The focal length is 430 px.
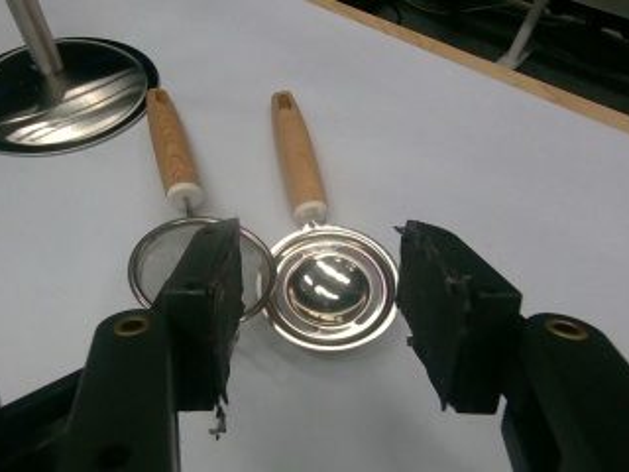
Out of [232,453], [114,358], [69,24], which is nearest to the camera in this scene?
[114,358]

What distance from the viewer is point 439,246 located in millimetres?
91

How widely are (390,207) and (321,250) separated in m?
0.067

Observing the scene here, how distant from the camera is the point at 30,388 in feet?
0.600

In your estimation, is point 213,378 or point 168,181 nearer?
point 213,378

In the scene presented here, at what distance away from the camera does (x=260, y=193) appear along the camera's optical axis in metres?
0.267

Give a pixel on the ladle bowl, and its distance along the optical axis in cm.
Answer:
(333, 286), 21.5 cm

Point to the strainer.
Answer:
(158, 266)

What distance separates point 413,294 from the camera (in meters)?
0.097

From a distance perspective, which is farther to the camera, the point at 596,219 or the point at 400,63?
the point at 400,63

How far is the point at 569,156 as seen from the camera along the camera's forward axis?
0.317m

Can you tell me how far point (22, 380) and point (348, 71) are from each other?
0.312 m

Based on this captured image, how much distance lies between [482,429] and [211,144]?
22.9 cm

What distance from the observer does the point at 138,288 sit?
0.185 meters

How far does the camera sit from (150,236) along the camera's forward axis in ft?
0.665

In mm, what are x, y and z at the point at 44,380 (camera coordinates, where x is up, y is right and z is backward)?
(-67, -124, -186)

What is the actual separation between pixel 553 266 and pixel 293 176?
159 millimetres

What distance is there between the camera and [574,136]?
1.086 feet

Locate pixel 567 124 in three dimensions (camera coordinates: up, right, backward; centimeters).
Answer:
(8.4, 19.0, -33.9)
